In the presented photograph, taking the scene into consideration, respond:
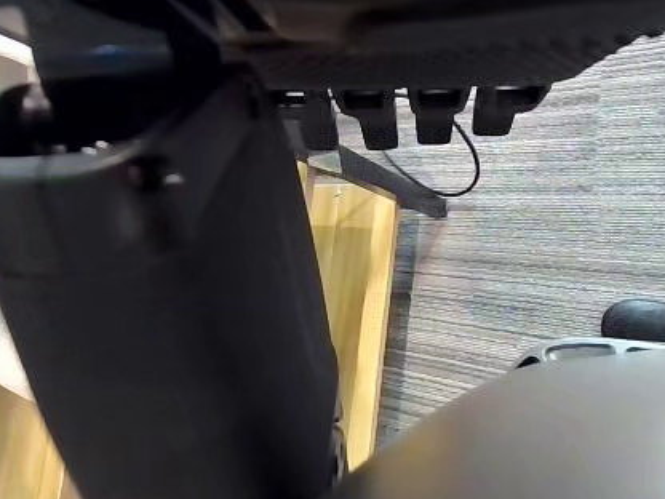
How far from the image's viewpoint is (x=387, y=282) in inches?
23.14

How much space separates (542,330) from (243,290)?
56.5cm

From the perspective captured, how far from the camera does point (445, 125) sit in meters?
0.105

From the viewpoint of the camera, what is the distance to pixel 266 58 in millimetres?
60

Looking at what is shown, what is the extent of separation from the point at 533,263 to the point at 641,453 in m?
0.538

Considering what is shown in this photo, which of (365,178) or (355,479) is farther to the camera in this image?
(365,178)

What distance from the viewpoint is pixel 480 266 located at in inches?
23.77

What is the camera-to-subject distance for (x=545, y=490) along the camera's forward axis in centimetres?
6.4

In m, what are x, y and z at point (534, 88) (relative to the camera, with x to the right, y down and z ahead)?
(0.038, -0.030, 0.085)

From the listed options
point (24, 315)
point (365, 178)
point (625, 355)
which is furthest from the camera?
point (365, 178)

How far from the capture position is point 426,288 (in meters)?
0.647

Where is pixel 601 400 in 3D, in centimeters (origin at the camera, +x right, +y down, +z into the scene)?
(4.6, 2.6, 7.9)

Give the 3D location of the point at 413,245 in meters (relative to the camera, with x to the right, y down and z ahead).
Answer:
(0.114, -0.006, 0.666)

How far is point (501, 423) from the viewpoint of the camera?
0.076m

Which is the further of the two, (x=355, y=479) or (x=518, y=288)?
(x=518, y=288)

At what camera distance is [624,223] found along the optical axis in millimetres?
508

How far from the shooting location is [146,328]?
0.050 m

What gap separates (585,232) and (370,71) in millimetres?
550

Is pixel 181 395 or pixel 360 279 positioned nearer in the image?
pixel 181 395

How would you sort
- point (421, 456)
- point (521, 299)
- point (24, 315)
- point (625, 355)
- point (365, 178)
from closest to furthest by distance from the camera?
point (24, 315)
point (421, 456)
point (625, 355)
point (365, 178)
point (521, 299)

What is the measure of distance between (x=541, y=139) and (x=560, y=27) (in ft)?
1.907
